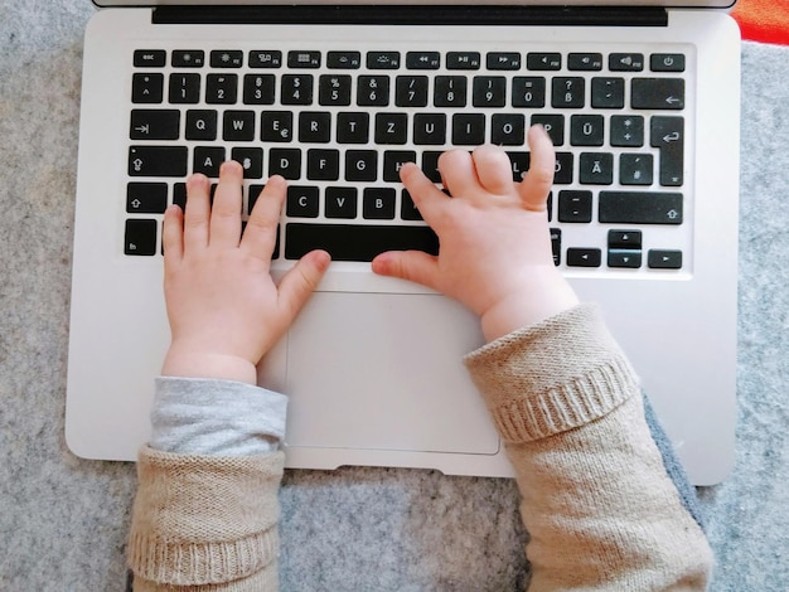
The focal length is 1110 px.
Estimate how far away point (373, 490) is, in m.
0.574
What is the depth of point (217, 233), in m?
0.556
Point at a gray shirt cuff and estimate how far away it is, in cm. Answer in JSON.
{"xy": [216, 417], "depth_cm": 53.4}
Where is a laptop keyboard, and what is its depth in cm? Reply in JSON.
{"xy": [420, 122], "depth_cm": 54.8}
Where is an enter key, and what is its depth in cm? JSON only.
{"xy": [669, 148], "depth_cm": 54.1}
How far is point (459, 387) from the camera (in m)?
0.545
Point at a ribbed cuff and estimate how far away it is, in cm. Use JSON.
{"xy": [552, 375], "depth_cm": 51.8}
